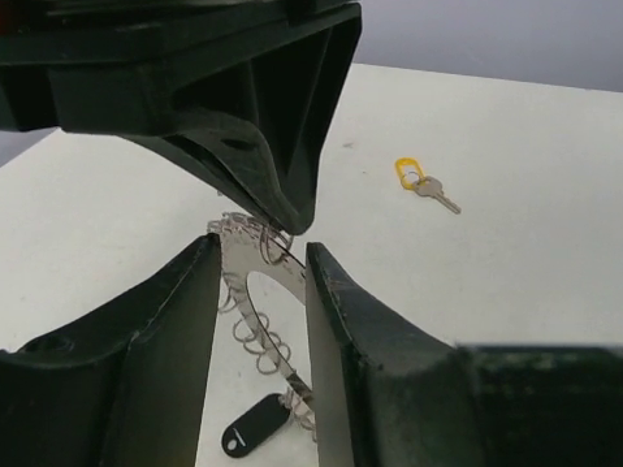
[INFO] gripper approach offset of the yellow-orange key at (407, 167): 25 cm
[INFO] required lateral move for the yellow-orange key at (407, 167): right
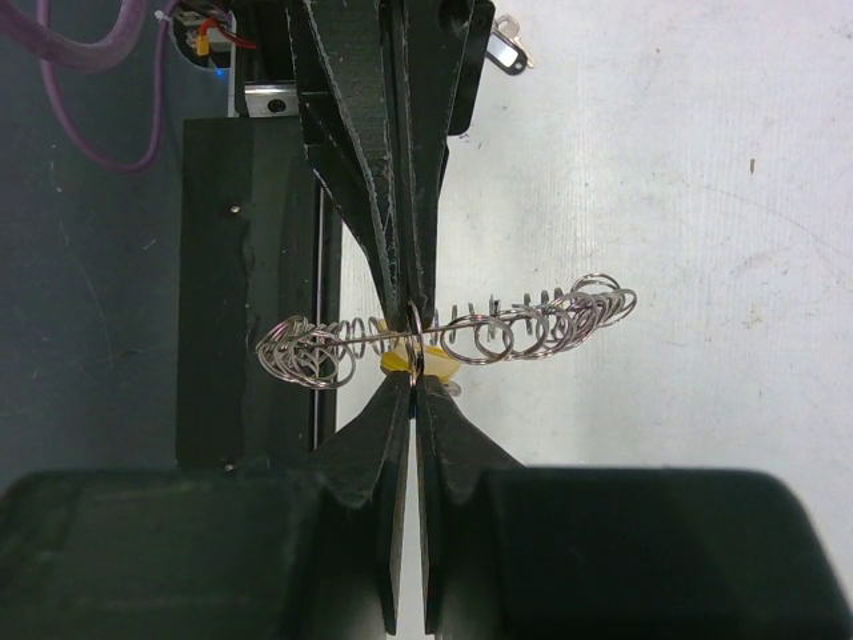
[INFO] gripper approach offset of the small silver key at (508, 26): 40 cm
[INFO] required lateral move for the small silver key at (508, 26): right
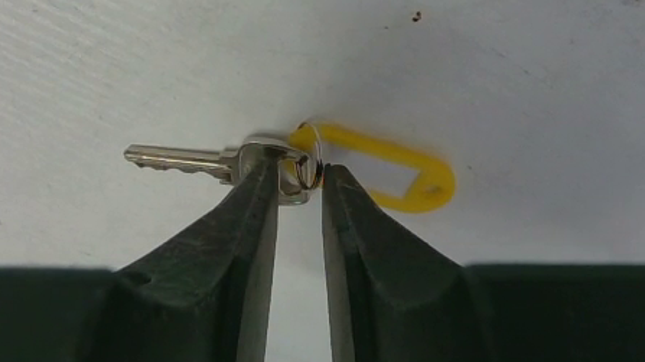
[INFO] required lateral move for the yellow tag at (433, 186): right
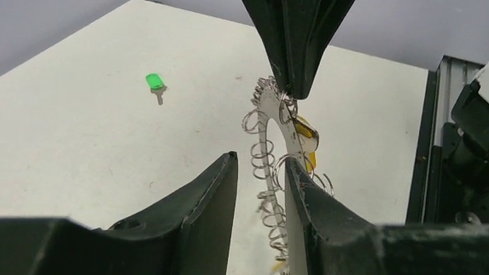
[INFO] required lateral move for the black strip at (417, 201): right
